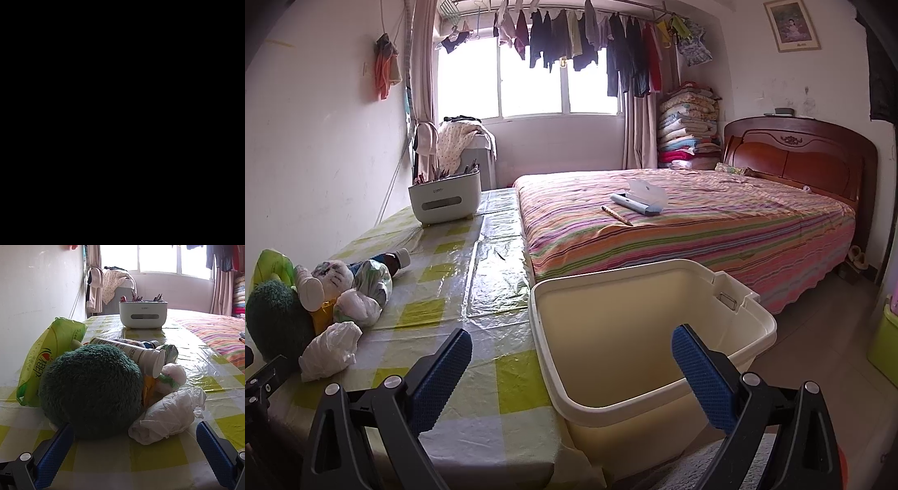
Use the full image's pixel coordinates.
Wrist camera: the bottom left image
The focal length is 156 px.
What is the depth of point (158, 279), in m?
2.369
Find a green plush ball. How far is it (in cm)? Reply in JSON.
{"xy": [91, 391], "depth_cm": 12.1}
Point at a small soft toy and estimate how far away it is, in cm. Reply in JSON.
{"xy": [171, 375], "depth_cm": 20.3}
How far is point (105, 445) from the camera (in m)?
0.155
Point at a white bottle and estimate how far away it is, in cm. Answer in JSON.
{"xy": [134, 353], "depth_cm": 17.5}
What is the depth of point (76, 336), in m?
0.177
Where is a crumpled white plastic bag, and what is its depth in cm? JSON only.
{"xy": [169, 416], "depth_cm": 15.5}
